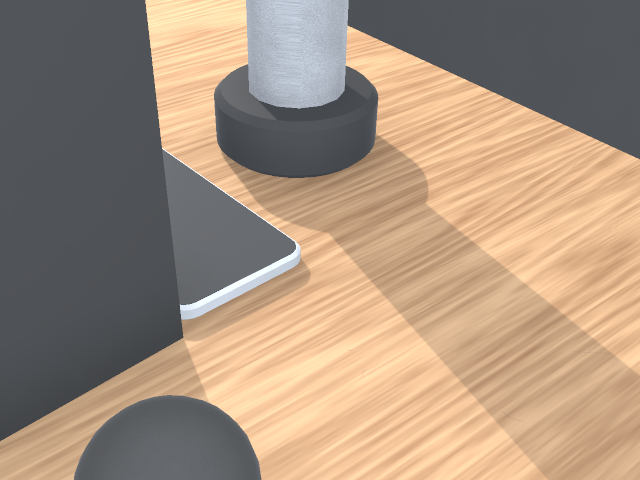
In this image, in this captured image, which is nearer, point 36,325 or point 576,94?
point 36,325

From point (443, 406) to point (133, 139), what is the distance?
15.1cm

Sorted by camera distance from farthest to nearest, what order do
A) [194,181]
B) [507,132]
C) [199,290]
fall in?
1. [507,132]
2. [194,181]
3. [199,290]

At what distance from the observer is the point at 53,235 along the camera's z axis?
0.820ft

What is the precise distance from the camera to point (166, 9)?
2.098 feet

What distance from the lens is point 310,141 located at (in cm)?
40.7

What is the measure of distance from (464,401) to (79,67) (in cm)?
18.3

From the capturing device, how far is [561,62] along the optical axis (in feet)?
1.87

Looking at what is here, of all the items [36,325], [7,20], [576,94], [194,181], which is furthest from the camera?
[576,94]

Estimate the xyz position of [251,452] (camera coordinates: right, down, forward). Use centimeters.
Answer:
(-2.0, 6.3, 22.4)

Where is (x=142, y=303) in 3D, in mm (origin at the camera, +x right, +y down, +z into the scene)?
(-68, 24, 293)

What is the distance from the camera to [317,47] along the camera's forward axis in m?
0.40

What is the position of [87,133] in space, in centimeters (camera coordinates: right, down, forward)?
(-7.4, -3.4, 24.2)

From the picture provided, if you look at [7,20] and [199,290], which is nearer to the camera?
[7,20]

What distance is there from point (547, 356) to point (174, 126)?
0.27 metres

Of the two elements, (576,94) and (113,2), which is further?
(576,94)

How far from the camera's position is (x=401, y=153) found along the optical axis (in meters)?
0.45

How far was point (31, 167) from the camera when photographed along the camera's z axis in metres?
0.23

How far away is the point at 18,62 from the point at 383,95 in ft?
1.07

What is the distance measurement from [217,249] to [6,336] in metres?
0.12

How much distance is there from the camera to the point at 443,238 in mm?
381

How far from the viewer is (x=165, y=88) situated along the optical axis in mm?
514

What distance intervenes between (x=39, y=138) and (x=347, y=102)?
0.22m
